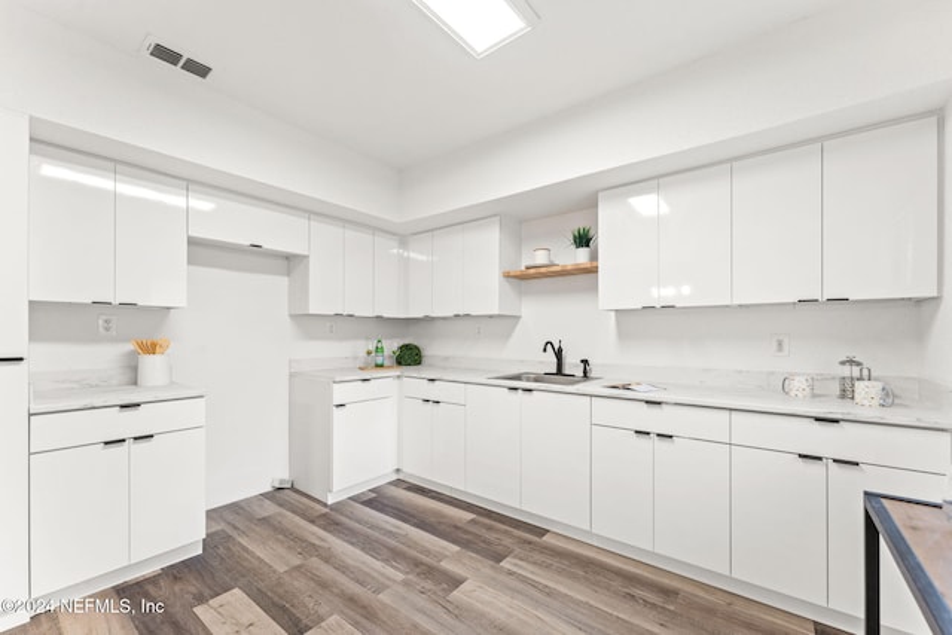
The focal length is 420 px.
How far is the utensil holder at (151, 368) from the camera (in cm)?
254.7
